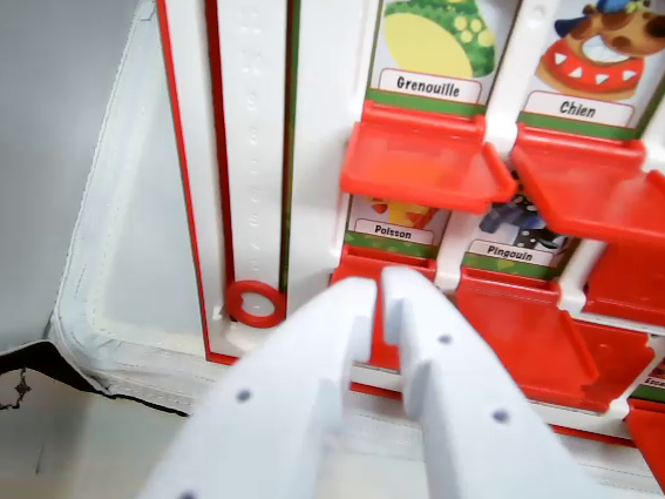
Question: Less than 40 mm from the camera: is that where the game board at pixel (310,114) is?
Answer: No

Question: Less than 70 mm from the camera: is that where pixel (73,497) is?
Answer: No

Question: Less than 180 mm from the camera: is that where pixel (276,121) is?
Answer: Yes

